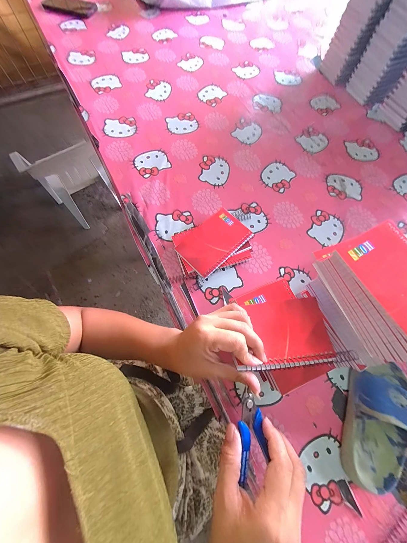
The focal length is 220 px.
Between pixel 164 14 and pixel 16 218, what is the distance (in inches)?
57.01

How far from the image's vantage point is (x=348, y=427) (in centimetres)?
31.4

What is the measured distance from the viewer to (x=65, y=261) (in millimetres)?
1637

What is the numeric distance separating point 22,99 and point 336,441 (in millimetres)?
1764

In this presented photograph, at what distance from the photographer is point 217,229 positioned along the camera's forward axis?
41.3 centimetres

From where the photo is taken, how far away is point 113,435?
19.1cm

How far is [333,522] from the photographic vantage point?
0.285 metres

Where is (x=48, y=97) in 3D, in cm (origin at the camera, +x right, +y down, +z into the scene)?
(-78.0, -87.8, 110.4)

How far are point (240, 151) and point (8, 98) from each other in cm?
133.3

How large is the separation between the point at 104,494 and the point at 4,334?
14.7 centimetres

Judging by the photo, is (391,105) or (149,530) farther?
(391,105)

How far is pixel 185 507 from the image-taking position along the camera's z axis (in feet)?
1.220

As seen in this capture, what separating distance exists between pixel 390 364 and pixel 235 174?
1.509 feet

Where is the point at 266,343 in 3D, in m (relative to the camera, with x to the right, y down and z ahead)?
(0.079, 0.089, 0.266)

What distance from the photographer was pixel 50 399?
16.5cm

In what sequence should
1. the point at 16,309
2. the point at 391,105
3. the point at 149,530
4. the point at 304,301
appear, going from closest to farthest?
the point at 149,530, the point at 16,309, the point at 304,301, the point at 391,105

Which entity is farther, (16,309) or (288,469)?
(16,309)

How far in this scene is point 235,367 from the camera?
24.0 cm

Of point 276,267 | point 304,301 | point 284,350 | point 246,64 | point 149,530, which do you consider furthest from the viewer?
point 246,64

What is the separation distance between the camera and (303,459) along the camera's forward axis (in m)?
0.309

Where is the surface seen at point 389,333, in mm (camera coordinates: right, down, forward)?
(200, 67, 230)

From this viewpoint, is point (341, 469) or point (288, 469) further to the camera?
point (341, 469)

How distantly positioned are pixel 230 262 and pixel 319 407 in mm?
272
